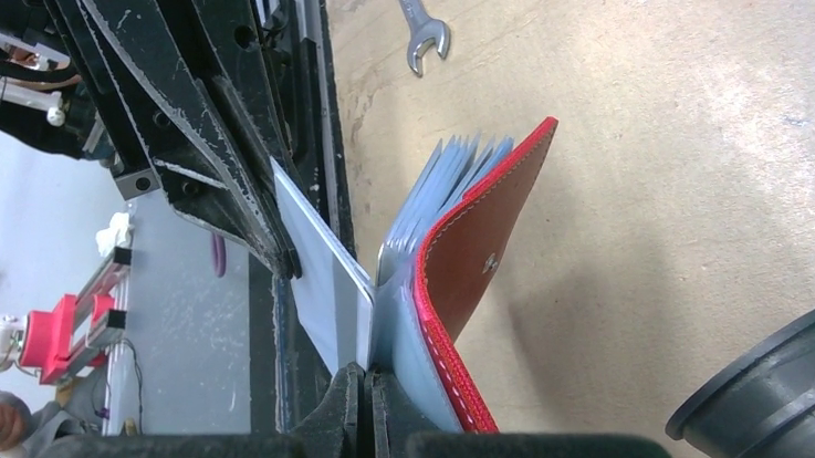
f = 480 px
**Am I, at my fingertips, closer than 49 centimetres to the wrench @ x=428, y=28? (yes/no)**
Yes

